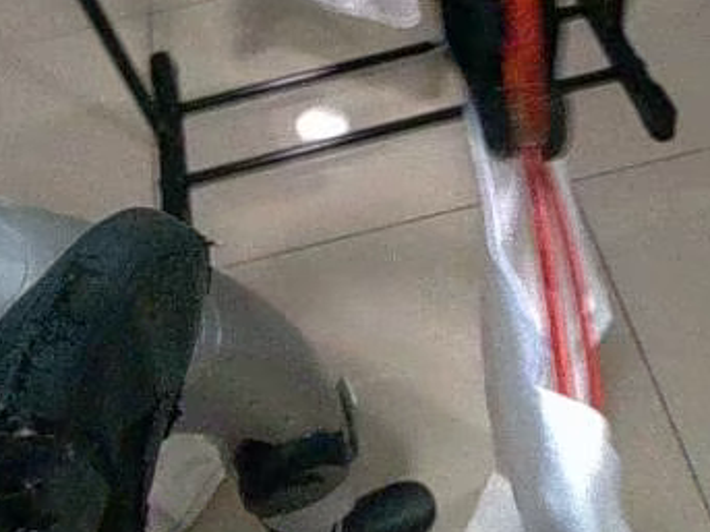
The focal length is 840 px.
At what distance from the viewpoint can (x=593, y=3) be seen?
1.169 m

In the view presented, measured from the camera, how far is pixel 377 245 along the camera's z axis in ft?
3.443

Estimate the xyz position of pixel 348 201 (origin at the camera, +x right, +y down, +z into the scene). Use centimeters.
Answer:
(-0.8, -8.4, 109.1)

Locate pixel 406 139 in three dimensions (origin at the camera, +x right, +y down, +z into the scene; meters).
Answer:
(0.070, -0.172, 1.126)

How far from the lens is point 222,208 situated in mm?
1119

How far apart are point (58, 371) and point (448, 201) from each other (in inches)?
39.76

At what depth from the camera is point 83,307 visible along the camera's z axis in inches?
2.96

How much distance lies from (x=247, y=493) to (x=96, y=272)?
522 millimetres

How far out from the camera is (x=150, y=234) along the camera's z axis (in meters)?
0.088

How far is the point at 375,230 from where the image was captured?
106.2 cm

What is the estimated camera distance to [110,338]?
0.249 ft

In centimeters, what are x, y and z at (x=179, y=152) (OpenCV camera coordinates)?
(-24.2, -15.7, 116.0)

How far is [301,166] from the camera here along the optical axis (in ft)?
3.719

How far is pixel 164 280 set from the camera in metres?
0.087

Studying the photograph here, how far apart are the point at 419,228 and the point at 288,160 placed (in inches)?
8.56
